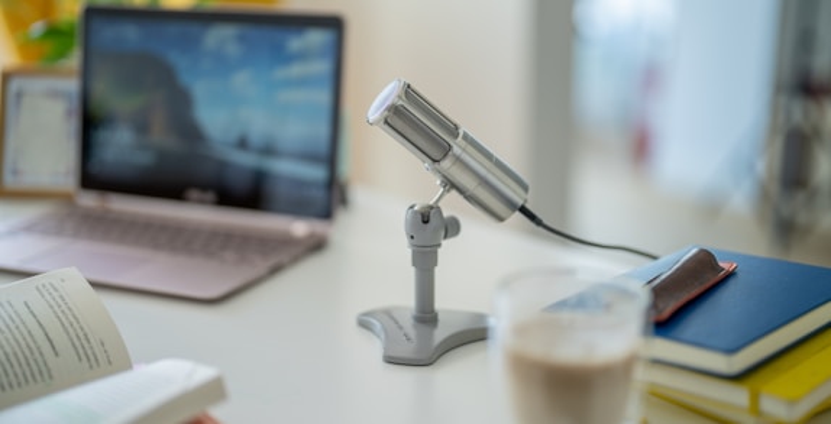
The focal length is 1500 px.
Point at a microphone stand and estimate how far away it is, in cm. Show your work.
Pixel: (424, 319)
Opposite edges: (419, 363), (442, 185)
Span in the image = sqrt((442 - 419)**2 + (363 - 185)**2) = 179 px
Real span ~ 13.5 cm
Depth = focal length * real span / span in the image = 1500 * 13.5 / 179 = 113.1 cm
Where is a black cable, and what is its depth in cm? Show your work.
Pixel: (578, 239)
Opposite edges: (520, 212), (656, 258)
Span in the image = sqrt((656 - 520)**2 + (258 - 212)**2) = 144 px
Real span ~ 11.1 cm
Depth = focal length * real span / span in the image = 1500 * 11.1 / 144 = 115.6 cm
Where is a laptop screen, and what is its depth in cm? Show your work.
Pixel: (213, 106)
Opposite edges: (83, 88), (338, 126)
Span in the image = sqrt((338 - 83)**2 + (126 - 88)**2) = 258 px
Real span ~ 24.8 cm
Depth = focal length * real span / span in the image = 1500 * 24.8 / 258 = 144.2 cm
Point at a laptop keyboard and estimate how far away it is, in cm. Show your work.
Pixel: (162, 235)
Opposite edges: (20, 229), (296, 240)
Span in the image = sqrt((296 - 20)**2 + (240 - 229)**2) = 276 px
Real span ~ 25.8 cm
Depth = focal length * real span / span in the image = 1500 * 25.8 / 276 = 140.2 cm
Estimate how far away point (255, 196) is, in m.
1.422
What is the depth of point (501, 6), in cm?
192.2
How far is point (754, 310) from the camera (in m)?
1.014
